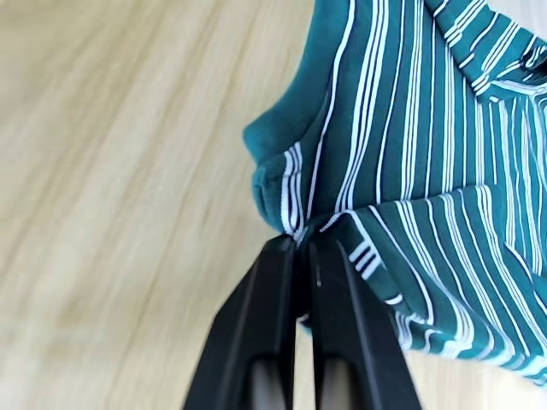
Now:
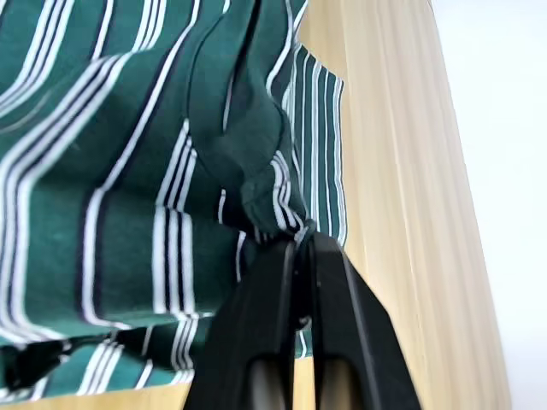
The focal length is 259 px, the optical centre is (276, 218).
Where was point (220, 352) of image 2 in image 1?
on the gripper
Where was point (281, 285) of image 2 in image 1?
on the gripper
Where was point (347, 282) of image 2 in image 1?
on the gripper
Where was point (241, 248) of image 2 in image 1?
moved
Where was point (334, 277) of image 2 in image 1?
on the gripper
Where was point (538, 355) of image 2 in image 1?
out of view
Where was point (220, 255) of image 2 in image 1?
moved
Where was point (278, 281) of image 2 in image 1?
on the gripper
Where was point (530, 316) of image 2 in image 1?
out of view
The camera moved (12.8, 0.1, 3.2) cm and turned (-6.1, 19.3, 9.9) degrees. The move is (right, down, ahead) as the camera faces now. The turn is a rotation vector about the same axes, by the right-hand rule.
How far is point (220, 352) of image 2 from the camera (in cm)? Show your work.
Match in image 1: it moves with the camera, so can't triangulate
Depth ≈ 5.6 cm
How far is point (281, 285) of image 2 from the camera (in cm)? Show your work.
Match in image 1: it moves with the camera, so can't triangulate
Depth ≈ 6.5 cm
